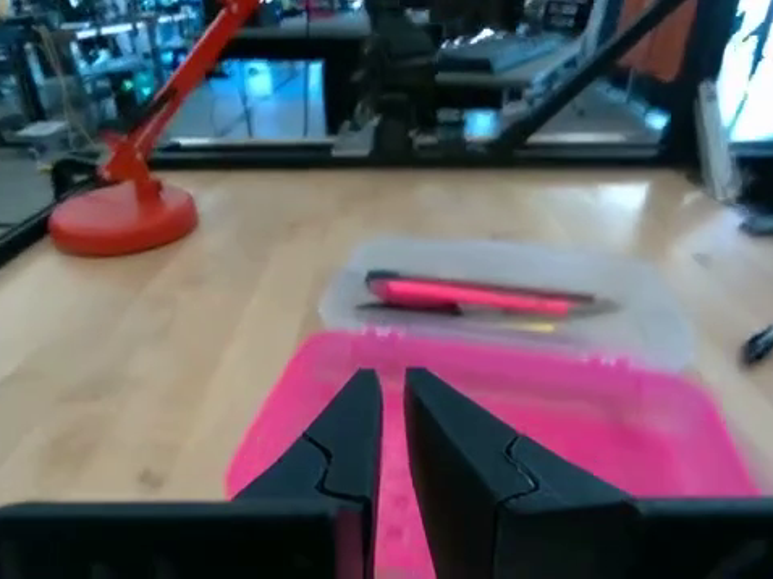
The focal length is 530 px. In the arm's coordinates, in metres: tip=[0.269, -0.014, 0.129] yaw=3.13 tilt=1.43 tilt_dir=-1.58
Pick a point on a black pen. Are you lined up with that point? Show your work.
Black pen: pixel (764, 342)
Spot straight below the gripper: below the image
Gap right in the image ≈ 0.272 m
Gap up in the image ≈ 0.202 m
Image right, in the arm's axes = (cos(yaw), sin(yaw)) = (cos(3.13), sin(3.13)) = (-1.000, 0.012)
Image up, in the arm's axes = (-sin(yaw), cos(yaw)) = (-0.012, -1.000)
Move = gap right × image right + gap up × image up = 0.272 × (-1.000, 0.012) + 0.202 × (-0.012, -1.000) = (-0.274, -0.199) m
New position = tip + move = (0.269, -0.014) + (-0.274, -0.199) = (-0.005, -0.213) m
Length of the move = √((-0.274)² + (-0.199)²) = 0.339 m
Lined up (within 0.02 m)? 0.339 ≥ 0.02, so no
